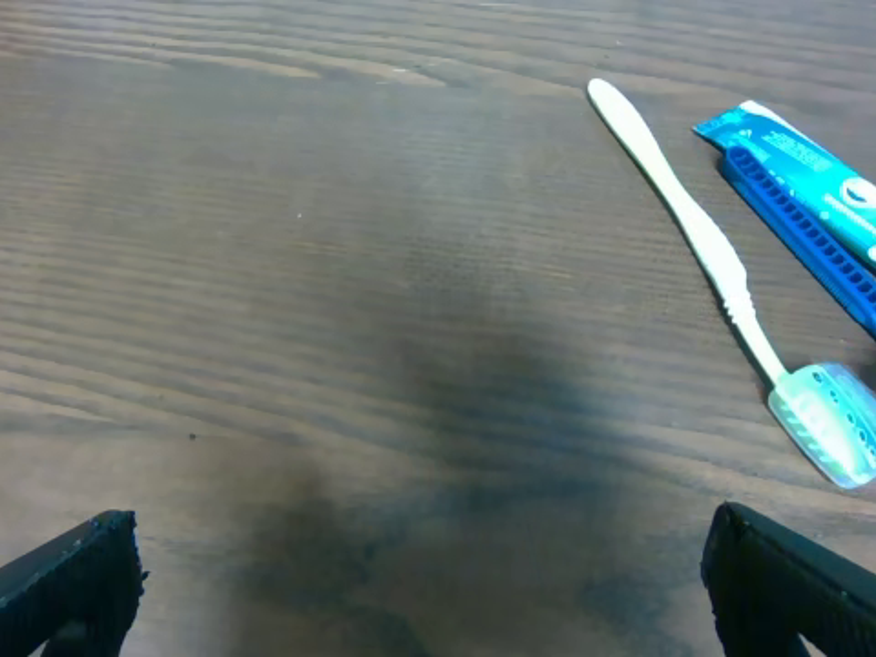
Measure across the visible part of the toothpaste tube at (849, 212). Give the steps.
True span ≈ 2.4 cm
Edges: (833, 234), (873, 184)
Span in pixels = √((873 - 833)² + (234 - 184)²) = 64 px
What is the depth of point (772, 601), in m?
0.08
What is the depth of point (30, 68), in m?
0.29
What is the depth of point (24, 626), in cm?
6.8
